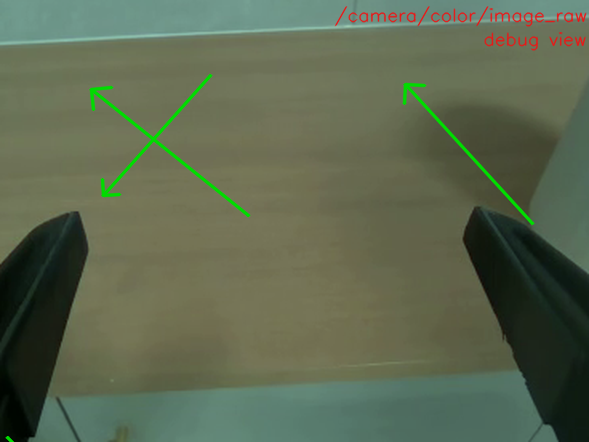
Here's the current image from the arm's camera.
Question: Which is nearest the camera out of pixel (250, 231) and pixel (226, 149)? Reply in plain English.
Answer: Between pixel (226, 149) and pixel (250, 231), the nearer to the camera turns out to be pixel (250, 231).

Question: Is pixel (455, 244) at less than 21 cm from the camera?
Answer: No

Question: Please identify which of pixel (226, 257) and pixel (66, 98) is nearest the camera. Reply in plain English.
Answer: Measured from the camera, the closer of pixel (226, 257) and pixel (66, 98) is pixel (226, 257).

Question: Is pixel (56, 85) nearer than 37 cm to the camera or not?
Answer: No

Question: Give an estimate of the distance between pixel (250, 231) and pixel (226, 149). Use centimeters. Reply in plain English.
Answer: The Euclidean distance from pixel (250, 231) to pixel (226, 149) measures 13 cm.

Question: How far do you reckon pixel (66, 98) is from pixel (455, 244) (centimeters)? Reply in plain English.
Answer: A straight line from pixel (66, 98) to pixel (455, 244) would be 47 cm long.

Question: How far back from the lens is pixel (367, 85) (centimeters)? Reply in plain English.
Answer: Pixel (367, 85) has a depth from the camera of 67 cm.

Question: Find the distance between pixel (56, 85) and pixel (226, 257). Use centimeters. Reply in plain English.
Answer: Going straight from pixel (56, 85) to pixel (226, 257) covers 38 cm.

